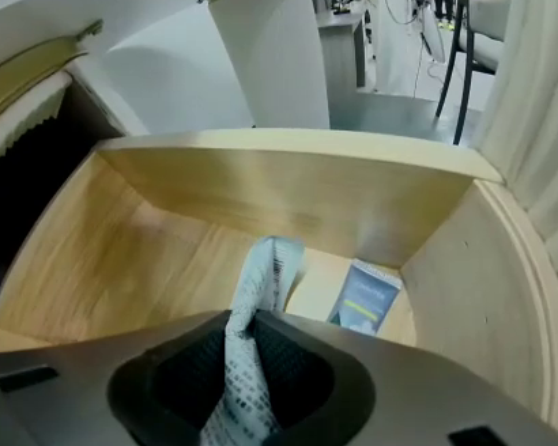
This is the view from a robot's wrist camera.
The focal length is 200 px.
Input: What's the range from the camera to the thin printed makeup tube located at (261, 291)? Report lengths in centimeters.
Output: 11
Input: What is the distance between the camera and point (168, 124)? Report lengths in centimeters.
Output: 64
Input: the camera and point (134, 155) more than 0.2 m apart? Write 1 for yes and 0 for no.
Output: 0
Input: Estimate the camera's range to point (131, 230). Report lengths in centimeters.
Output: 19
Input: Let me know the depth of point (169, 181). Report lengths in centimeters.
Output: 14
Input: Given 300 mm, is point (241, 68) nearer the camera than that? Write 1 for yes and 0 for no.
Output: 0
